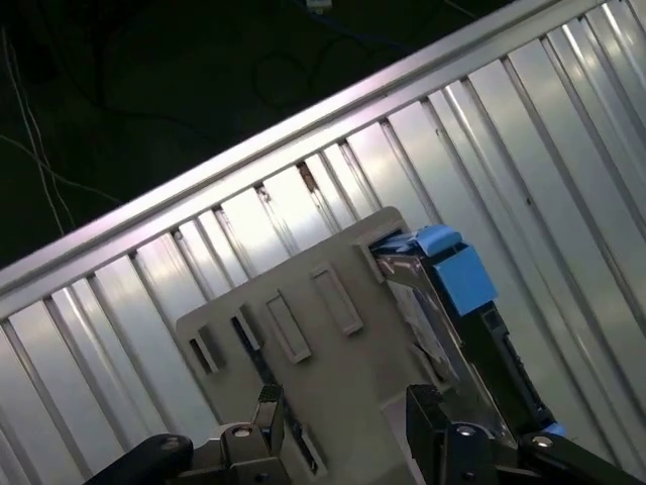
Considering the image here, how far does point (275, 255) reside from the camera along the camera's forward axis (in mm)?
337

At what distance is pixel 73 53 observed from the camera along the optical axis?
1135mm

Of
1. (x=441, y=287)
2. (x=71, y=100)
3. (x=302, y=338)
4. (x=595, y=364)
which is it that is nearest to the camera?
(x=441, y=287)

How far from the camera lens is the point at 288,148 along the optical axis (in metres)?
0.345

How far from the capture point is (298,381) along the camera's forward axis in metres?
0.328

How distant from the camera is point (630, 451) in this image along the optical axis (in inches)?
13.49

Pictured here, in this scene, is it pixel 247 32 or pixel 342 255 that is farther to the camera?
pixel 247 32

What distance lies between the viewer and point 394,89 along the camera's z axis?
34.8 centimetres

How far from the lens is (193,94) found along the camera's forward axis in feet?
3.764

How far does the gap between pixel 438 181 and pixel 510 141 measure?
0.072m

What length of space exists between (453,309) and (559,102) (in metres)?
0.267

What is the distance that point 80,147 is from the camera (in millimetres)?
1146

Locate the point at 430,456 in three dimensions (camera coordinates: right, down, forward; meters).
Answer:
(0.032, 0.062, 0.117)

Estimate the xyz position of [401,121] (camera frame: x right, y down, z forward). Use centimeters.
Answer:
(6.9, -10.7, 34.2)

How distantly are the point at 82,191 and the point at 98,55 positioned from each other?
0.393m

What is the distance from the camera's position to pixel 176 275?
0.335m

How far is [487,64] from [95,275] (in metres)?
0.381

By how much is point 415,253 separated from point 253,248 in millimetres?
178

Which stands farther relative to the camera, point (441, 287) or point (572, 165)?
point (572, 165)

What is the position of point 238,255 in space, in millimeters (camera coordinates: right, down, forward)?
(-69, 7, 339)

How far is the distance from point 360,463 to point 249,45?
114.3 centimetres

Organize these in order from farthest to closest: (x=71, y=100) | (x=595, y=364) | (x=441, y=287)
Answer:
(x=71, y=100)
(x=595, y=364)
(x=441, y=287)

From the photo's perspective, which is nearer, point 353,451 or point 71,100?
point 353,451
